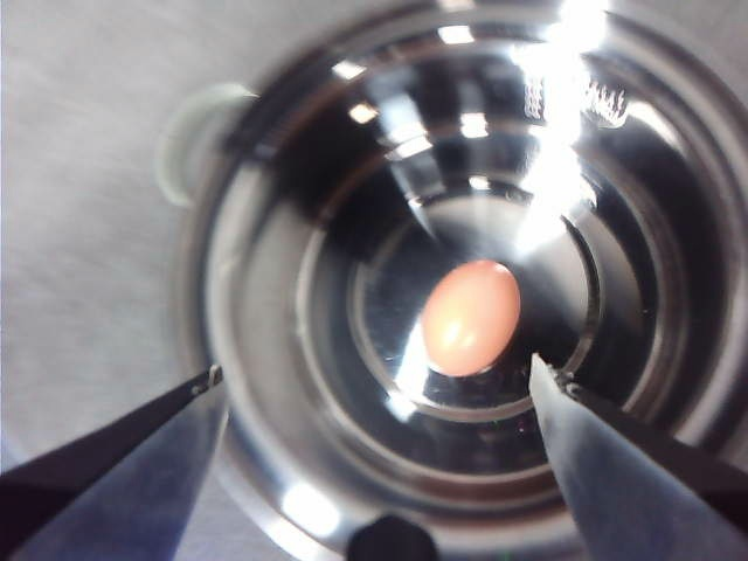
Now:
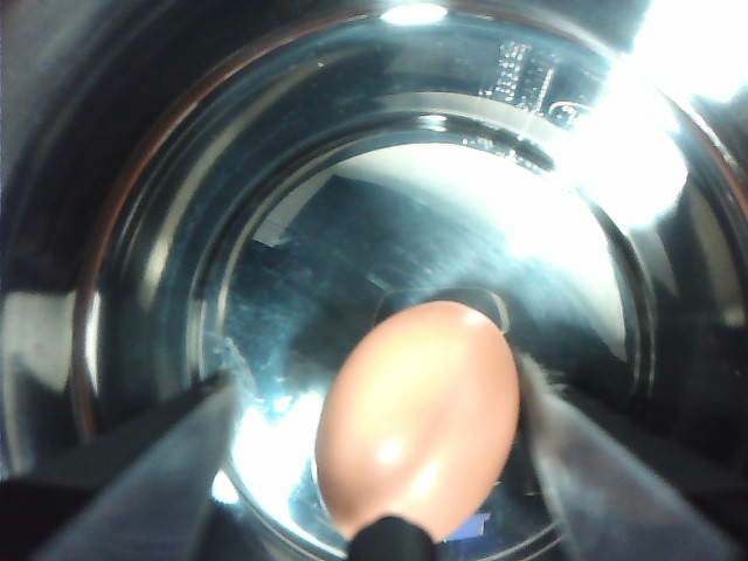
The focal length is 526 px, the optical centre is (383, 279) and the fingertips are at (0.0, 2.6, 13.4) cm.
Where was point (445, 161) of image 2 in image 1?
[484, 206]
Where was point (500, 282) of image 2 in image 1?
[513, 260]
